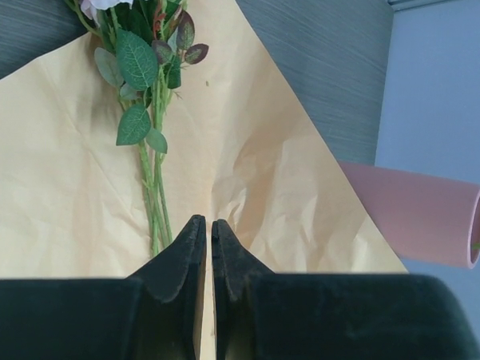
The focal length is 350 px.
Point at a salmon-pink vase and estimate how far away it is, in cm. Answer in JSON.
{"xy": [427, 209], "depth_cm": 34.7}
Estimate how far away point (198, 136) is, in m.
0.435
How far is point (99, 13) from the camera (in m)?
0.283
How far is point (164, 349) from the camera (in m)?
0.050
